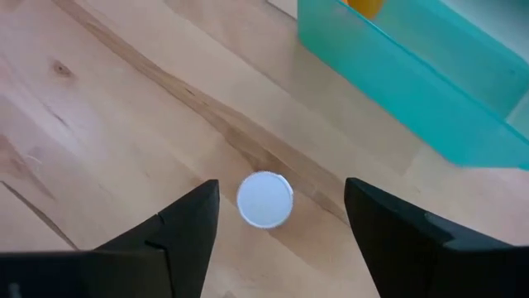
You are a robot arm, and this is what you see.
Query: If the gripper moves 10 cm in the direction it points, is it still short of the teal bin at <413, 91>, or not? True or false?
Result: False.
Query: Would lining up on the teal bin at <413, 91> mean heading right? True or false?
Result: True.
